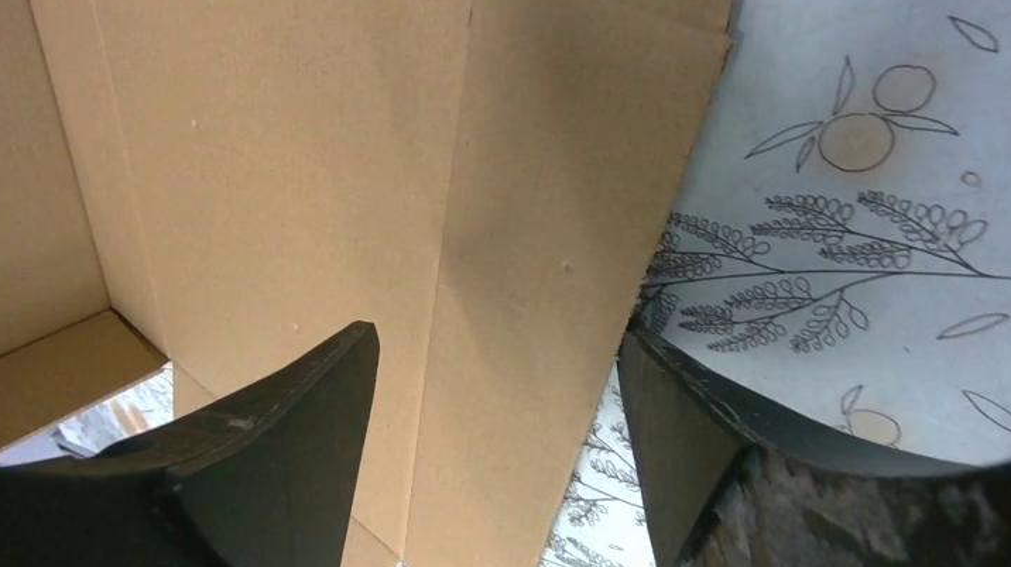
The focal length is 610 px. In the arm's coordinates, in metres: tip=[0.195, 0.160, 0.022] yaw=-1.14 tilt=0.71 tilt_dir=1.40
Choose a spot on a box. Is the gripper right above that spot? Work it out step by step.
Box: pixel (268, 131)
Spot straight below the gripper: (539, 303)
Gap right in the image ~ -0.105 m
Gap up in the image ~ 0.030 m
Image right, in the arm's axes = (cos(yaw), sin(yaw)) = (cos(-1.14), sin(-1.14)) = (0.418, -0.909)
Image up, in the arm's axes = (-sin(yaw), cos(yaw)) = (0.909, 0.418)
Move = gap right * image right + gap up * image up = -0.105 * (0.418, -0.909) + 0.030 * (0.909, 0.418) = (-0.017, 0.108) m
Target = tip + move = (0.195, 0.160) + (-0.017, 0.108) = (0.178, 0.268) m
Distance to move = sqrt((-0.017)**2 + 0.108**2) = 0.109 m
Lined up (within 0.02 m)? 0.109 >= 0.02, so no
